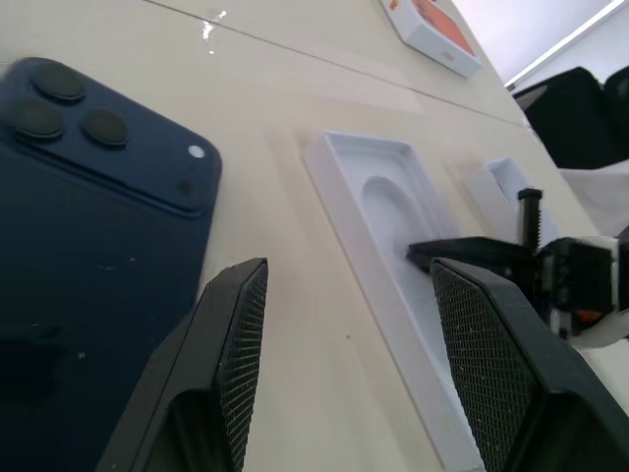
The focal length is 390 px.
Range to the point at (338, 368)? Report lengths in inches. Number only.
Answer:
6.8
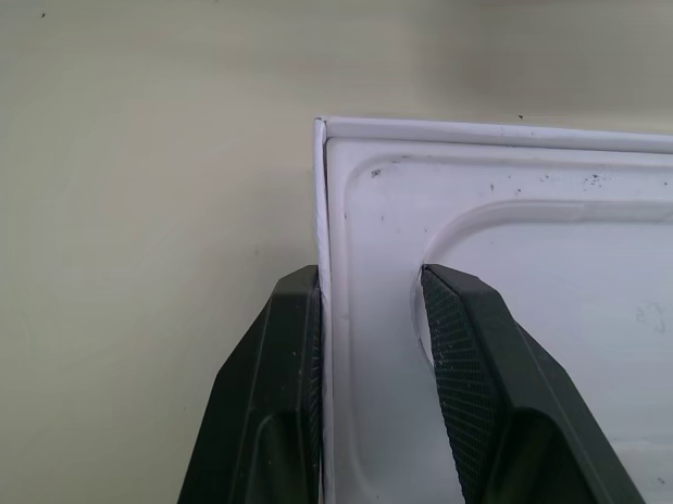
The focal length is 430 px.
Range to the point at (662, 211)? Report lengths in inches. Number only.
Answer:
4.7
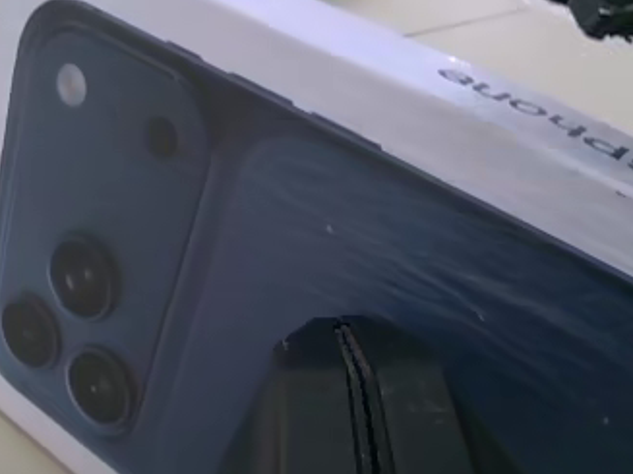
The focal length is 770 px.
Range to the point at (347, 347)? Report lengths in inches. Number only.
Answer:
3.5
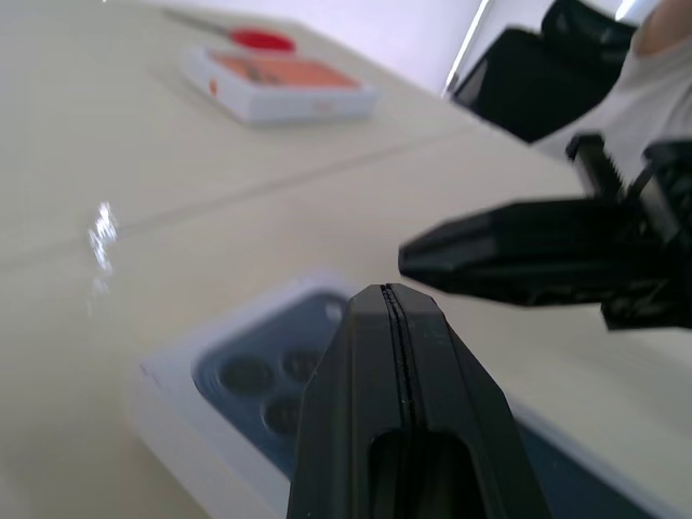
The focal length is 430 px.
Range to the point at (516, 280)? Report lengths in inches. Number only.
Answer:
5.7
